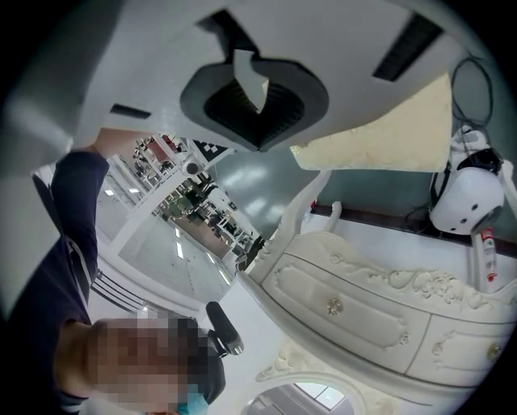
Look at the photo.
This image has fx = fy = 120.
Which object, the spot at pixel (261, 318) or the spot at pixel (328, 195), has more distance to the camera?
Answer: The spot at pixel (328, 195)
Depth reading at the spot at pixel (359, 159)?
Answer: Approx. 18.7 centimeters
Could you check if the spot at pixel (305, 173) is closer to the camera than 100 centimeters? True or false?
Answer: True
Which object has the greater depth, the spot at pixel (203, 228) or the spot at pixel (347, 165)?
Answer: The spot at pixel (203, 228)
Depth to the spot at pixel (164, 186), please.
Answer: Approx. 180.3 centimeters
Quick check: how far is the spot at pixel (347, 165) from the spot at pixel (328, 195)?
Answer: Approx. 67.8 centimeters
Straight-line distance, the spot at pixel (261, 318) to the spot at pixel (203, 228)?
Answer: Approx. 569.4 centimeters
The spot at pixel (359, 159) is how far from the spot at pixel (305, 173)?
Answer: Approx. 68.3 centimeters
